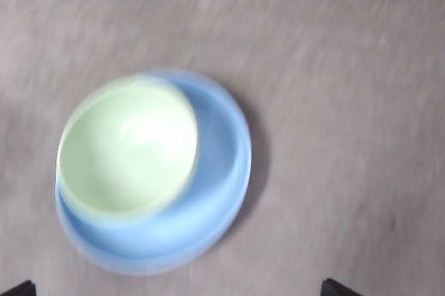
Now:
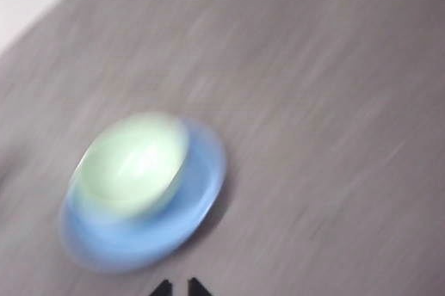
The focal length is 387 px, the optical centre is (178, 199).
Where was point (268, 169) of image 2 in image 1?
[320, 128]
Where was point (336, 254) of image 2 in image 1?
[413, 269]
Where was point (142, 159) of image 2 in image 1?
[145, 120]
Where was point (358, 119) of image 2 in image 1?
out of view
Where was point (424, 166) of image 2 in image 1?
out of view
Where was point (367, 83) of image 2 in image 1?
out of view
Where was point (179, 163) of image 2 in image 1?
[195, 142]
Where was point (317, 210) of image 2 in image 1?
[390, 199]
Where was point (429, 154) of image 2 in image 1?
out of view
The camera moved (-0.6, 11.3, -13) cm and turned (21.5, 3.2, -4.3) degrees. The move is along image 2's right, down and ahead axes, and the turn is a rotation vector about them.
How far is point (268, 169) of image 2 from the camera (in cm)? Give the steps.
Same point in image 1: (320, 128)
Lens distortion: small
With the camera's turn undone = (320, 128) rotated by (-21.5, -3.2, 4.3) degrees = (296, 285)
Disparity in y = 285 - 169 = 116 px
Pixels from centre = 285 - 199 = 86 px
Depth = (focal length * move down - pixels from centre * move ahead) / disparity = (387 * 11.3 - 86 * (-13)) / 116 = (4373.1 - (-1118)) / 116 = 5491.1 / 116 = 47.3 cm
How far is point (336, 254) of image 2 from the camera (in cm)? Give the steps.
Same point in image 1: (413, 269)
Lens distortion: small
With the camera's turn undone = (413, 269) rotated by (-21.5, -3.2, 4.3) degrees = (407, 453)
Disparity in y = 453 - 254 = 199 px
Pixels from centre = 453 - 199 = 254 px
Depth = (focal length * move down - pixels from centre * move ahead) / disparity = (387 * 11.3 - 254 * (-13)) / 199 = (4373.1 - (-3302)) / 199 = 7675.1 / 199 = 38.6 cm
